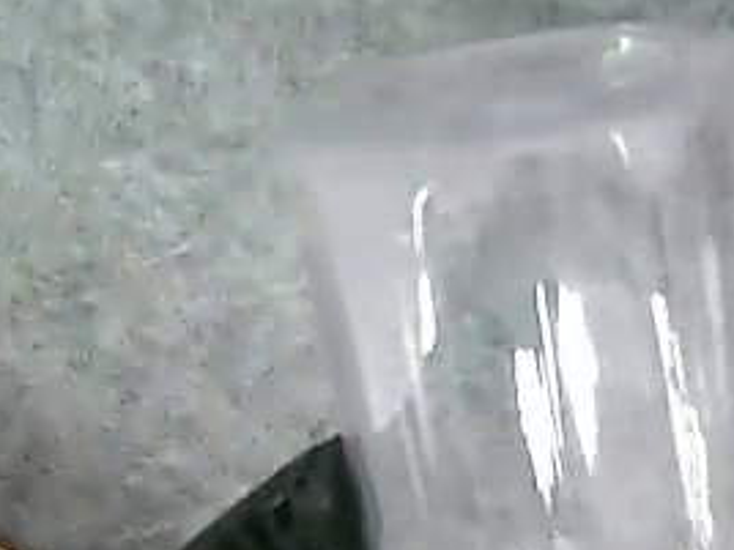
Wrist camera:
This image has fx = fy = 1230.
### need distance pixel x=64, y=269 to pixel x=28, y=548
In inches, please.
2.1 inches.

### Camera-to-pixel x=28, y=548 range, in inches?
8.9 inches.

### Checking: how far is pixel x=64, y=269 from my camera right now, in inches?
8.0 inches.

### How far apart are pixel x=9, y=482 and pixel x=105, y=12 in real space, point to point, in inches?
3.4 inches.

### What is the distance between the camera and pixel x=9, y=482, in inches?
8.8 inches.

### Camera-wise, pixel x=217, y=354 or pixel x=729, y=4, which is closer?
Pixel x=729, y=4.

